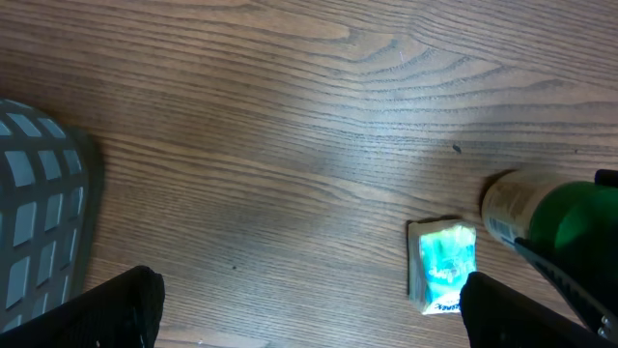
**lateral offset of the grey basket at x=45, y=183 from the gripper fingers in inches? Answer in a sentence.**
The lateral move that lines the hand up with the grey basket at x=45, y=183 is 5.9 inches left.

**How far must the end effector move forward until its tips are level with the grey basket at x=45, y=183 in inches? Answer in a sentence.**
Counting only the direction the gripper points, the grey basket at x=45, y=183 is ahead of the jaw tips by 3.4 inches.

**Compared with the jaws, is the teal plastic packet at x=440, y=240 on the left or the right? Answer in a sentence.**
Relative to the end effector, the teal plastic packet at x=440, y=240 falls on the right.

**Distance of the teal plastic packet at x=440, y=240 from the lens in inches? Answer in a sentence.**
The teal plastic packet at x=440, y=240 has a depth from the camera of 9.8 inches.

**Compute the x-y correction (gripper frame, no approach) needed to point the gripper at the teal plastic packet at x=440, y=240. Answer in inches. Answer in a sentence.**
To center the teal plastic packet at x=440, y=240 on the tool axis, the gripper moves 4.1 inches right and 3.3 inches down.

